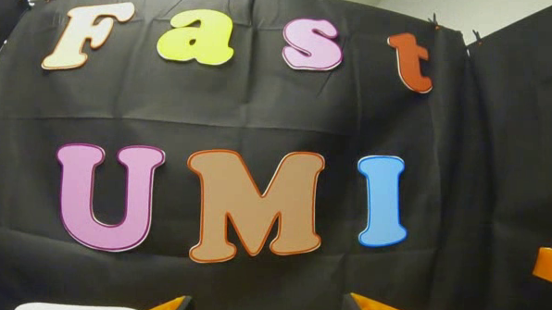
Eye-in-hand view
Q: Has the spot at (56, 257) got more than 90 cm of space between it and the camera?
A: No.
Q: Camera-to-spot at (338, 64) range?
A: Approximately 79.6 cm.
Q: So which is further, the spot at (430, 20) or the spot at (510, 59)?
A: The spot at (430, 20).
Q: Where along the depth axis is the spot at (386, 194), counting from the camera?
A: Approximately 73.1 cm.
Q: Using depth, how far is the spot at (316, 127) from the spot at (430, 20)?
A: Approximately 70.8 cm.
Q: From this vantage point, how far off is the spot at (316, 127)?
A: Approximately 72.9 cm.
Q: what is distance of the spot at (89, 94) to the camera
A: Approximately 65.8 cm.
